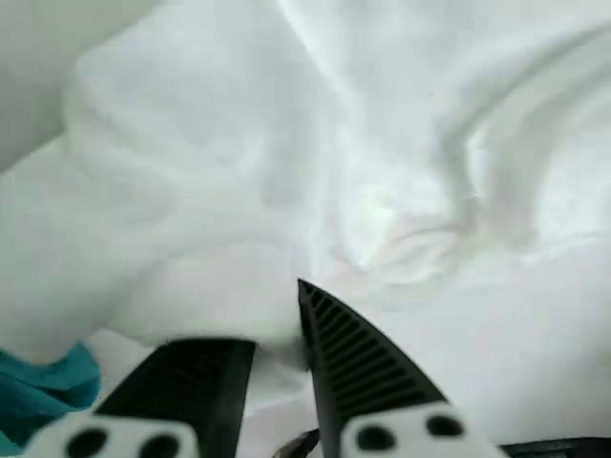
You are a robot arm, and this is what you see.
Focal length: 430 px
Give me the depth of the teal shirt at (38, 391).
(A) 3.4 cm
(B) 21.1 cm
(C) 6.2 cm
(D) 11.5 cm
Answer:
(B)
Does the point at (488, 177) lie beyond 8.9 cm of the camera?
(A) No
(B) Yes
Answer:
(B)
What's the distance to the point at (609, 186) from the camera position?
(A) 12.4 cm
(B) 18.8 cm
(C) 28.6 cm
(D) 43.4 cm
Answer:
(B)
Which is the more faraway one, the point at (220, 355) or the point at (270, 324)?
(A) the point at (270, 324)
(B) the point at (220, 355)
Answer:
(A)
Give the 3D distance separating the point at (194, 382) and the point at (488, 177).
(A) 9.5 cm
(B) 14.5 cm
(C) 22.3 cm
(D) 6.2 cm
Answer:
(B)
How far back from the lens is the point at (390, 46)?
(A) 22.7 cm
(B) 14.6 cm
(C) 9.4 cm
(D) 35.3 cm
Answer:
(B)
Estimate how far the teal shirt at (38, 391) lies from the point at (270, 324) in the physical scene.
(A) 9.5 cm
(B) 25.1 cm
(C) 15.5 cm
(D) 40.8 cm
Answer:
(C)
